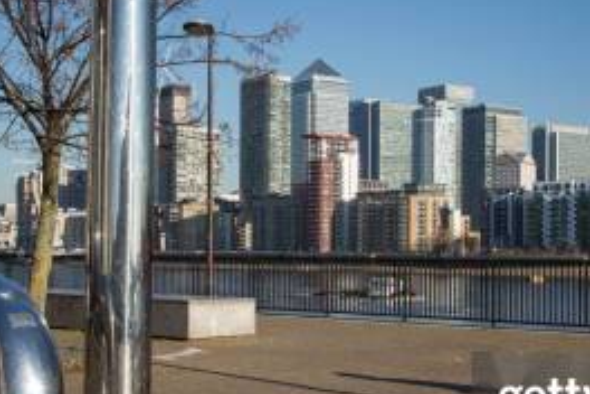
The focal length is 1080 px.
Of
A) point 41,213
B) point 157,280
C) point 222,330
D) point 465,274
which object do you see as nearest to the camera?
point 41,213

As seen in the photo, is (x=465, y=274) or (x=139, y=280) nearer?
(x=139, y=280)

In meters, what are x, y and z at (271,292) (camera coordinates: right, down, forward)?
(-0.54, 2.23, 25.17)

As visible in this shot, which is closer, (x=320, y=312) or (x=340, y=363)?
(x=340, y=363)

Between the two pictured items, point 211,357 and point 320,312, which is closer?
point 211,357

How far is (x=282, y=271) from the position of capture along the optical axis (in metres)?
25.0

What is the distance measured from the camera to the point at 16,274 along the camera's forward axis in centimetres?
3228

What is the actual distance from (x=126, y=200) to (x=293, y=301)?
18.8m

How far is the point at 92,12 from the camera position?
6235 millimetres

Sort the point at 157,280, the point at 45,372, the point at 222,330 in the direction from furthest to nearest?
the point at 157,280
the point at 222,330
the point at 45,372

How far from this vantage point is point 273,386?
487 inches

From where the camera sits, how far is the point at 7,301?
5.39 m

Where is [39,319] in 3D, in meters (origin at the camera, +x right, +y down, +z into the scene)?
(-1.29, 0.62, 5.49)

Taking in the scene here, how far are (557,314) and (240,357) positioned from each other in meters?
7.70

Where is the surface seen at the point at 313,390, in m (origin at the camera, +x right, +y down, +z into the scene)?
(0.21, 2.18, 11.99)

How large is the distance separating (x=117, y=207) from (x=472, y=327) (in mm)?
15909

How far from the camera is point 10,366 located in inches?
204

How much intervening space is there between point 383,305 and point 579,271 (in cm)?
508

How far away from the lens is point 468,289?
2207 centimetres

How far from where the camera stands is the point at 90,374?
6.06m

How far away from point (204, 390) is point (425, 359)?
14.3 feet

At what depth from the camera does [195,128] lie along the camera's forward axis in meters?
17.9

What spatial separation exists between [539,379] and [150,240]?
27.2 ft
